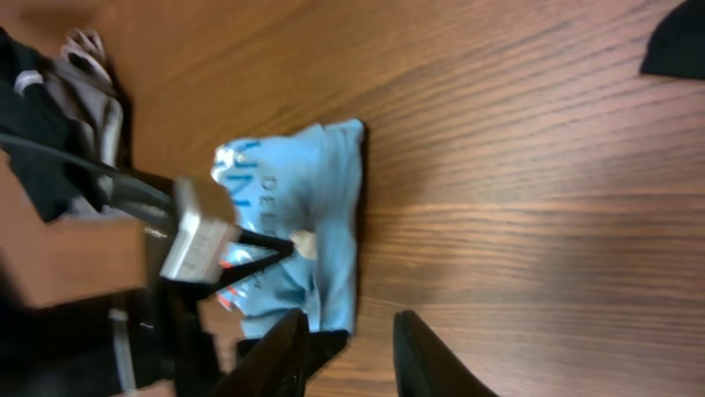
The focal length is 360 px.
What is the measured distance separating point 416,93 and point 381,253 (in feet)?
0.49

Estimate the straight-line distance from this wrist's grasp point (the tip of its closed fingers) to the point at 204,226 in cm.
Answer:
11.4

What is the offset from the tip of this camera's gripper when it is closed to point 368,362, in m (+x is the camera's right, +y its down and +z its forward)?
(0.020, 0.135, 0.270)

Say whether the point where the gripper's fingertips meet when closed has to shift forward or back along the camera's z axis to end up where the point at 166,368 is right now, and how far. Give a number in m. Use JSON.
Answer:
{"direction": "forward", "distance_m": 0.097}

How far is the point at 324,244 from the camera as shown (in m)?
0.32

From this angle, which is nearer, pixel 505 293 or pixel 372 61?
pixel 505 293

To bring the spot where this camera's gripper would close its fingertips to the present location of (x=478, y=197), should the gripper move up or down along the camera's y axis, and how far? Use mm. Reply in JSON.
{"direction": "up", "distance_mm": 34}

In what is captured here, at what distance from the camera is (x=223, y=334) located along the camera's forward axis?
500 mm

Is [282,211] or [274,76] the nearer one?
[282,211]

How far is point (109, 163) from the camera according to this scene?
0.56 metres

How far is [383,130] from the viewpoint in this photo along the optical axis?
32.7 centimetres

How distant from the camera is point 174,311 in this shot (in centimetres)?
20.0

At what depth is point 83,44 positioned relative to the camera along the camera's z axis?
1.950ft

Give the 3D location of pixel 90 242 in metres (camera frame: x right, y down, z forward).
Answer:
(-0.523, 0.091, 0.716)

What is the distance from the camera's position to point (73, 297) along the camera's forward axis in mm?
802

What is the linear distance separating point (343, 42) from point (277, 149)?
12.1 cm

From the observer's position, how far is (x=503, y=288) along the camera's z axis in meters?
0.28

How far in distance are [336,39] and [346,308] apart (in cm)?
26.2

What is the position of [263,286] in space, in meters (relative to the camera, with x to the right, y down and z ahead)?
(-0.088, 0.091, 0.366)

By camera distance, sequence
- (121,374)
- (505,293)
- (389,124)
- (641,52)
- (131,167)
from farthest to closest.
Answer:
(131,167) → (389,124) → (505,293) → (641,52) → (121,374)

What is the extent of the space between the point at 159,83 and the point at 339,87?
32.5 cm

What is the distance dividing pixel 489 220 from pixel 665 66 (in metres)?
0.14

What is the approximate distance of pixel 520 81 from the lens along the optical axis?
0.26 metres

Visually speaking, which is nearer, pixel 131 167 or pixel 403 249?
pixel 403 249

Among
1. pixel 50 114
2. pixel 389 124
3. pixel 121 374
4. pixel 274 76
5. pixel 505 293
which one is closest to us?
pixel 121 374

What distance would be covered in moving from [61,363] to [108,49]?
598 mm

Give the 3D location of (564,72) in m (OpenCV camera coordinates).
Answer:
(0.149, -0.086, 0.246)
